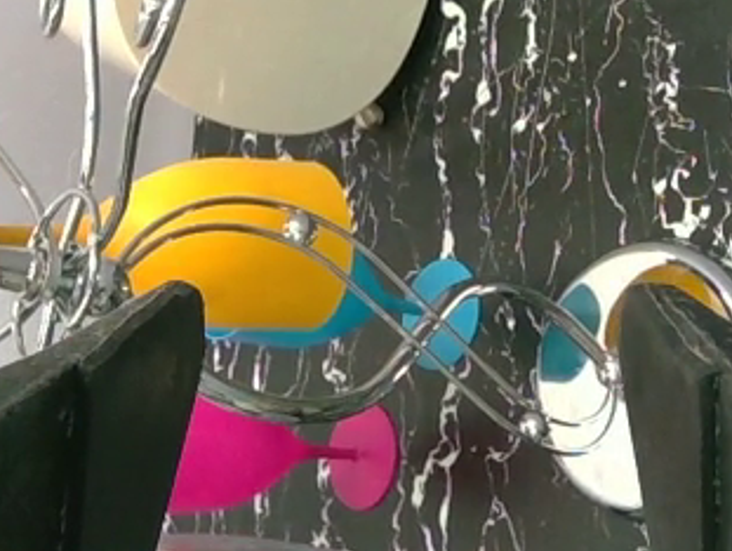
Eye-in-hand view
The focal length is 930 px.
camera to pixel (158,363) distance pls
(in centimeters) Reply in plain English.
=> Along the camera's viewing axis, pixel (158,363) is 13 centimeters out.
From where this photo was taken, how far away is pixel (587,64)? (in centimeters) Reply in plain English.
=> From where the picture was taken, pixel (587,64) is about 56 centimeters away.
Is it pixel (528,377) or pixel (302,140) that's farther from the camera? Reply in plain English.
=> When pixel (528,377) and pixel (302,140) are compared by camera distance, the farther is pixel (302,140).
